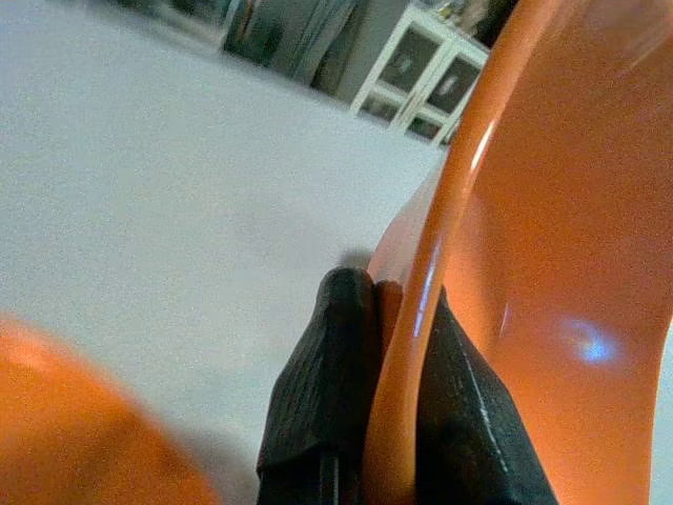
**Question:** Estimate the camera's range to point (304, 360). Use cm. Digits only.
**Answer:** 6.9

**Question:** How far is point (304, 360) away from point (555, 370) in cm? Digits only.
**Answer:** 14.4

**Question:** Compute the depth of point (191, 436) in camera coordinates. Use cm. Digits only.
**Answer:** 19.0

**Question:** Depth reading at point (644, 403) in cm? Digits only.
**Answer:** 17.3

